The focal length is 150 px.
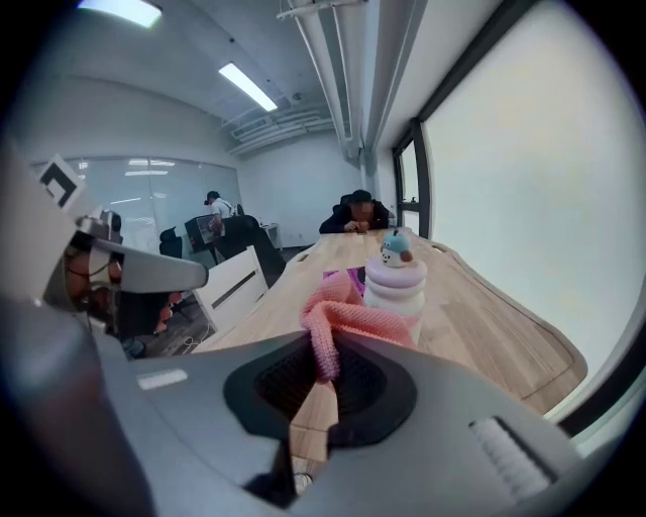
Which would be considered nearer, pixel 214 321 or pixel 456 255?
pixel 214 321

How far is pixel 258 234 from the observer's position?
4.080 ft

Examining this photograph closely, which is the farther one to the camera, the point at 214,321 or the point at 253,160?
the point at 253,160

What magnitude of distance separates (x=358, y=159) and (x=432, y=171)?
220.9cm

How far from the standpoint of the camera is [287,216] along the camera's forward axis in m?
3.644

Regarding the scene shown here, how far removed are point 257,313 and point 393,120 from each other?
1834 millimetres

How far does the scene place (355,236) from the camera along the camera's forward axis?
1.092 meters

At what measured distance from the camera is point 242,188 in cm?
357.6

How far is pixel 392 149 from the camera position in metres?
1.904

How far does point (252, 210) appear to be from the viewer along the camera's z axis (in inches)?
147.07

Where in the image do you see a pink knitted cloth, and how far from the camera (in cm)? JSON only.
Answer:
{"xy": [347, 315], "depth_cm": 11.2}

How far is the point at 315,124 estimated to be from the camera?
2.485 metres

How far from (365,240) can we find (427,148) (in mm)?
1133

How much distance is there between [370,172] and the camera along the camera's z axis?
8.433 ft

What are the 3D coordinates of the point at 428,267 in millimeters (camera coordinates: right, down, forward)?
(366, 39, 481)

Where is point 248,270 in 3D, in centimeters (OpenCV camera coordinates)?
(-35.0, 6.3, 64.5)

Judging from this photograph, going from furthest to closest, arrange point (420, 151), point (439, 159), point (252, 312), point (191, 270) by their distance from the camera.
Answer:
point (420, 151) → point (439, 159) → point (252, 312) → point (191, 270)

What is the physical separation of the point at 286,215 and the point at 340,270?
11.198ft
